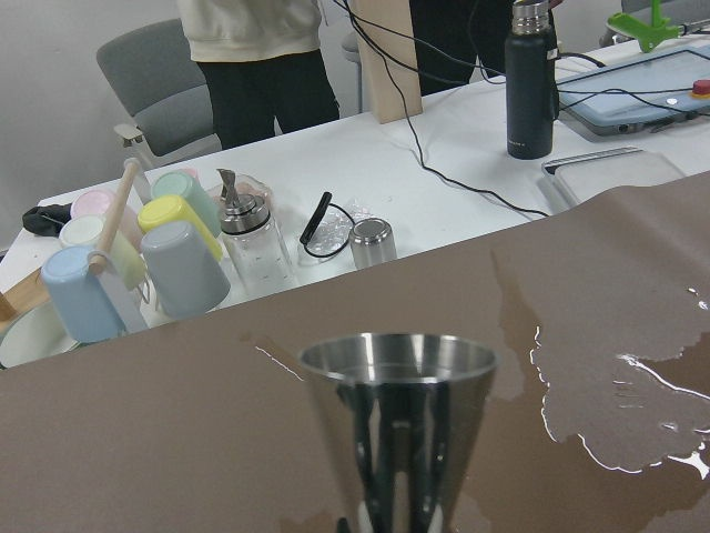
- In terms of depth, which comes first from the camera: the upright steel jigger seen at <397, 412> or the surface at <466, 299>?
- the upright steel jigger seen at <397, 412>
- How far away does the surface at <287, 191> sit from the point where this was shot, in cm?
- about 89.9cm
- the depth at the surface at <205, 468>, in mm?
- about 358mm
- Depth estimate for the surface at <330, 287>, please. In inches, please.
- about 19.3in
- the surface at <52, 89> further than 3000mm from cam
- nope
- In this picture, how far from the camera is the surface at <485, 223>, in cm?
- about 71.0cm
